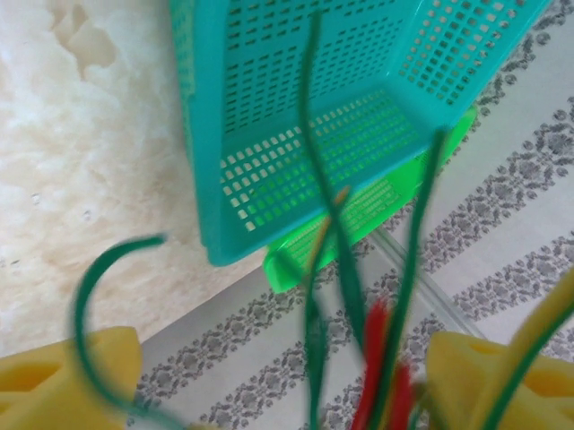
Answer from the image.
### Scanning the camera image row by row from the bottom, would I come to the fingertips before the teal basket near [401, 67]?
Yes.

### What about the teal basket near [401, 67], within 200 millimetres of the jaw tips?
No.

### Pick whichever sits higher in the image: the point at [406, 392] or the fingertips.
The fingertips.

